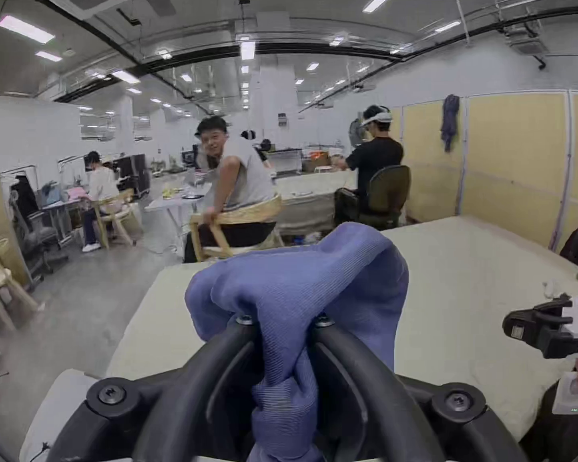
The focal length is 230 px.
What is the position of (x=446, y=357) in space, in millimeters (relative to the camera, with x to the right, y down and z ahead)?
(422, 357, 463)

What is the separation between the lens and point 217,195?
1.10 metres

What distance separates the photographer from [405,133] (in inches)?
89.59

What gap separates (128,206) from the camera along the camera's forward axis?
2726 millimetres

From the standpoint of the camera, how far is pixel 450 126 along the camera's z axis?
1536 millimetres

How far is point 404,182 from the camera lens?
5.167 feet

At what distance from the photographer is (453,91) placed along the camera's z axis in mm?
4729

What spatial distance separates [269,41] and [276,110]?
2153mm

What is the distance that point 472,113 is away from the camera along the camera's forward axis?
51.66 inches

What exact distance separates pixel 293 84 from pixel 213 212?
624.6 cm

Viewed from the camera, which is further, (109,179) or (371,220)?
(109,179)

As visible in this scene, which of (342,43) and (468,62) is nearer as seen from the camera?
(468,62)

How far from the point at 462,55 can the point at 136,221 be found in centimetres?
874.7

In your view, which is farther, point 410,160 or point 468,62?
point 468,62

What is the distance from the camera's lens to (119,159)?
4827 millimetres

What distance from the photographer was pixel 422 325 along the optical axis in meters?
0.60

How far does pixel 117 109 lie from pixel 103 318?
7734mm

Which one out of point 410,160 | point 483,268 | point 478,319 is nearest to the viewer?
point 478,319

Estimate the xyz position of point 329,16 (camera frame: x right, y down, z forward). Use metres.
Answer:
(1.302, -6.769, 4.942)

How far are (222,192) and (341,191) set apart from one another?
3.927 feet

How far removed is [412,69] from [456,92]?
2.10m

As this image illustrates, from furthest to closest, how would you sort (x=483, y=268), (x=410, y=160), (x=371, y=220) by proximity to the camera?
(x=410, y=160), (x=371, y=220), (x=483, y=268)

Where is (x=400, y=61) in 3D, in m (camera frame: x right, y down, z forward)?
(3.703, -5.486, 5.446)
